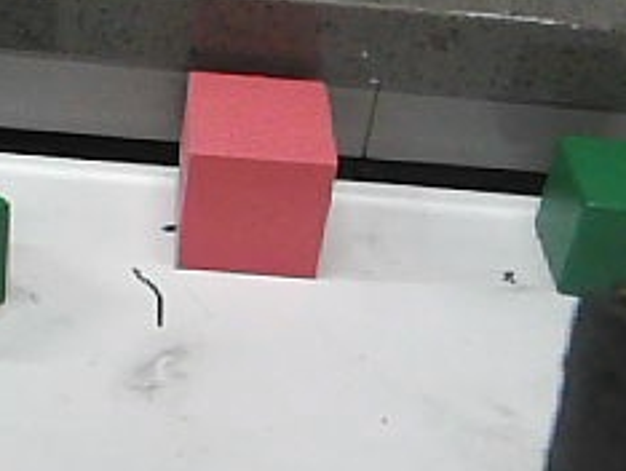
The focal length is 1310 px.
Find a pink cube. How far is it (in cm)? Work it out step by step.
Location: (255, 135)
Opposite edges: (250, 270), (265, 78)
Apparent size = sqrt((265 - 250)**2 + (270 - 78)**2) = 193 px
Real size ~ 8.0 cm
Depth = focal length * real size / apparent size = 1310 * 8.0 / 193 = 54.3 cm
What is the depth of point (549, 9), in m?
0.567
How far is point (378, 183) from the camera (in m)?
0.602
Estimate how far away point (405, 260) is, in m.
0.559
